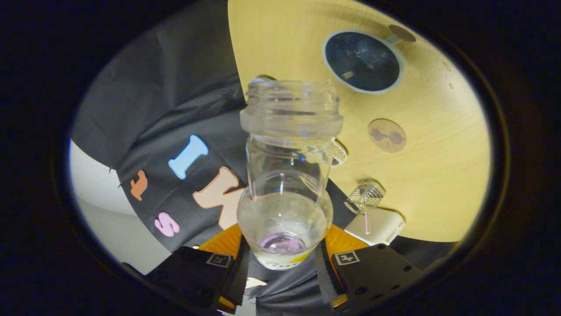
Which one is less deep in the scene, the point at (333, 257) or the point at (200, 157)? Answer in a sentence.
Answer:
The point at (333, 257) is in front.
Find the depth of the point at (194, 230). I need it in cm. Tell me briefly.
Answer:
Approximately 71.3 cm.
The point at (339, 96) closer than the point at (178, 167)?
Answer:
Yes
